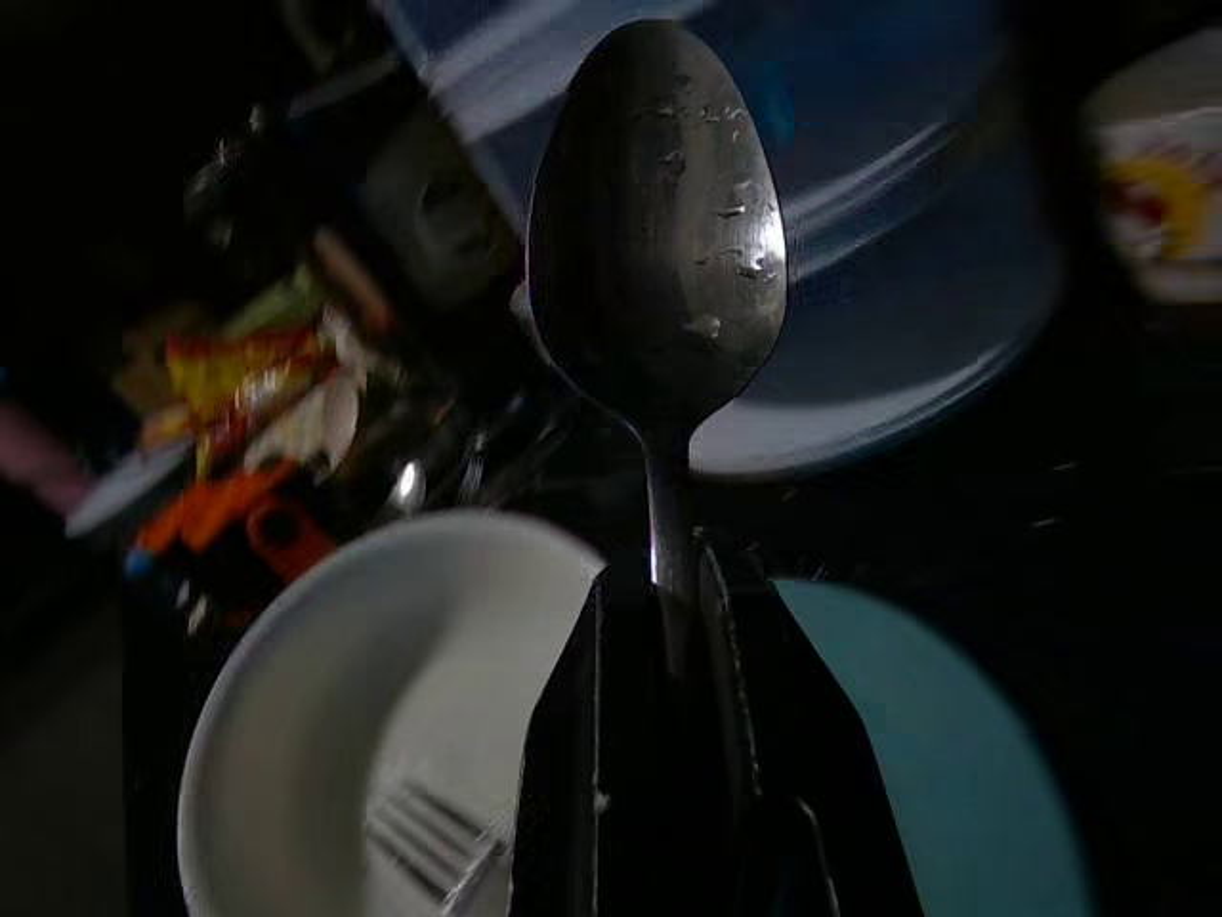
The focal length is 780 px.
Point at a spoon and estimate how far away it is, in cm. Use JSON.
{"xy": [655, 239], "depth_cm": 12.7}
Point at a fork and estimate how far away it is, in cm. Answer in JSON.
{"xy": [413, 826], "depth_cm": 24.2}
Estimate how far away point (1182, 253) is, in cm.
29.5
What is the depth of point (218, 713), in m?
0.238
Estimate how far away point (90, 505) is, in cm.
87.8
